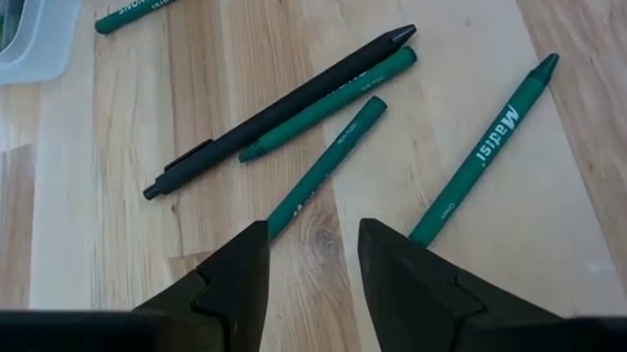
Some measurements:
Prompt: Using the green pen at (531, 88) as the origin, is the black pen at (210, 153) up or down along the image's vertical axis?
Response: Down

Prompt: Toward the black pen at (210, 153): must the green pen at (531, 88) shift left or right in the frame?
Response: Left

Prompt: The green crayon at (397, 62) needs to end up where the black pen at (210, 153) is; how far left/right, up/down and forward/back should it go by the camera's axes?
Response: 3 inches left / 1 inch down / 1 inch forward

